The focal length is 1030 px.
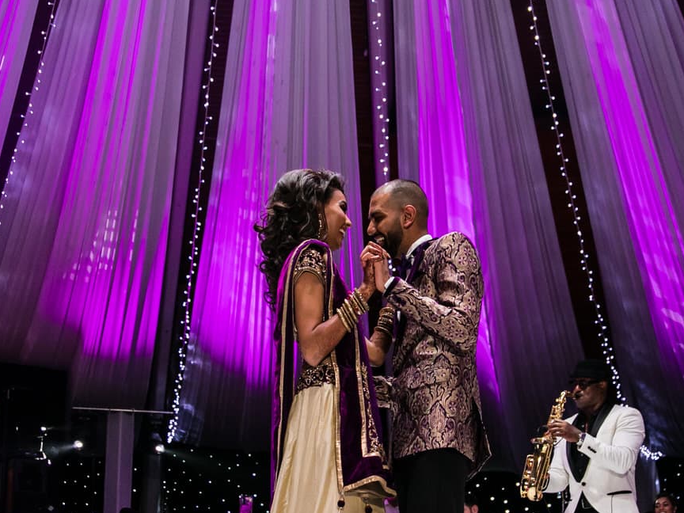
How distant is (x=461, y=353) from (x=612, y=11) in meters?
4.16

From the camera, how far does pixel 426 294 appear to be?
235 centimetres

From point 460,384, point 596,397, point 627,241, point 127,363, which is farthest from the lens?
point 127,363

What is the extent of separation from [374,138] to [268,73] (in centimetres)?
145

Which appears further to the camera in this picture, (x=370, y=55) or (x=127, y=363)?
(x=127, y=363)

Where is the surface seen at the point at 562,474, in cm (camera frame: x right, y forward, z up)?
(94, 434, -93)

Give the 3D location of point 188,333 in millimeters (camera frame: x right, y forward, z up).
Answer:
(-1485, 9865, -750)

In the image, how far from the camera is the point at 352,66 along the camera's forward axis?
6.35 m

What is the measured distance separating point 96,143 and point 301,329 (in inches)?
184

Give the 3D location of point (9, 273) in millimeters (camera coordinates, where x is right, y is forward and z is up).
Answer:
(-2566, 7919, -136)

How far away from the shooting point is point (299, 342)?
90.4 inches

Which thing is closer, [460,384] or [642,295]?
[460,384]

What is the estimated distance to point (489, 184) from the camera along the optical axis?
23.5 ft

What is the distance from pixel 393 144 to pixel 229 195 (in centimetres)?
127

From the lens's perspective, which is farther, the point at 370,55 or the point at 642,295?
the point at 642,295

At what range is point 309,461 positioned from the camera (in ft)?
7.25

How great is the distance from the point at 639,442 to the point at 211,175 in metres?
4.60

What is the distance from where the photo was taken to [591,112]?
6.55 metres

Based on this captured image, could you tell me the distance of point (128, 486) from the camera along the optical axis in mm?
10527

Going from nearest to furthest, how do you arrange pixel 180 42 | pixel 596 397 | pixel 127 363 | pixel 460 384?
pixel 460 384 < pixel 596 397 < pixel 180 42 < pixel 127 363

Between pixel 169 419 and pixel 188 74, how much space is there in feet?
17.4

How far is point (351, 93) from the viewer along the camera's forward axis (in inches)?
247

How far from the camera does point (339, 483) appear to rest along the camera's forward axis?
84.2 inches
